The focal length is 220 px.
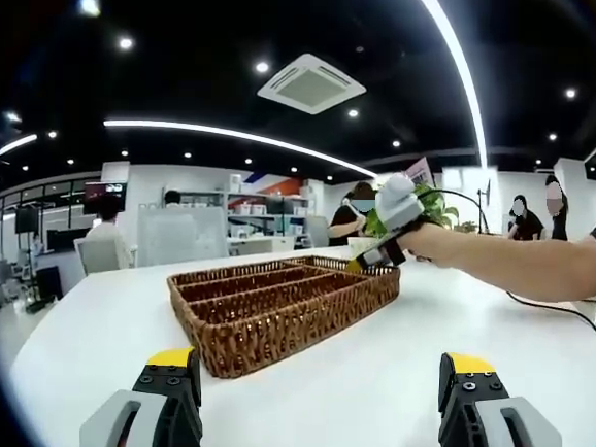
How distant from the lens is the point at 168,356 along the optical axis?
0.083 metres

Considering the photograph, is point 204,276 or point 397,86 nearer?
point 204,276

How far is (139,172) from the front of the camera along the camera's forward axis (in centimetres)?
357.7

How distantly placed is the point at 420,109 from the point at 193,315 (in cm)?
352.9

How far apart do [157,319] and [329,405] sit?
0.941 ft

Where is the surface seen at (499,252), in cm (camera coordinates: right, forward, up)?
(28.1, 20.7, -3.2)

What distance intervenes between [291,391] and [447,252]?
289mm

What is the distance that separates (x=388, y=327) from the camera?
0.231 meters

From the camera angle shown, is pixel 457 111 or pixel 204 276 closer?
pixel 204 276

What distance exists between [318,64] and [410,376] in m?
2.366

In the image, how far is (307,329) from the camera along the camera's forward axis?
20.0 cm

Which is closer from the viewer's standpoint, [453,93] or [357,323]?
[357,323]

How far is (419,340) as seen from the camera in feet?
0.606

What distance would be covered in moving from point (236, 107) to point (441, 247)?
3.137 meters

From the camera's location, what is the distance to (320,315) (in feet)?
0.700

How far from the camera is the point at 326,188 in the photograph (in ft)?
18.992

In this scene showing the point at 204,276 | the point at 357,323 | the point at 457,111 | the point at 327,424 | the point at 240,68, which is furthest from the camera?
the point at 457,111

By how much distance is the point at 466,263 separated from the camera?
0.248m

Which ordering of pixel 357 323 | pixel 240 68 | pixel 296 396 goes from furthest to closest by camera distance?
pixel 240 68, pixel 357 323, pixel 296 396

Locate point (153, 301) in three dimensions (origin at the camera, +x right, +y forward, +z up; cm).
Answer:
(-29.0, 34.1, -14.1)

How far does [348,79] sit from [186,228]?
217.2 centimetres

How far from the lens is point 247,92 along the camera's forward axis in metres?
2.373

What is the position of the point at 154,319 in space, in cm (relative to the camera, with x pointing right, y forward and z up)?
(-22.9, 26.1, -13.9)
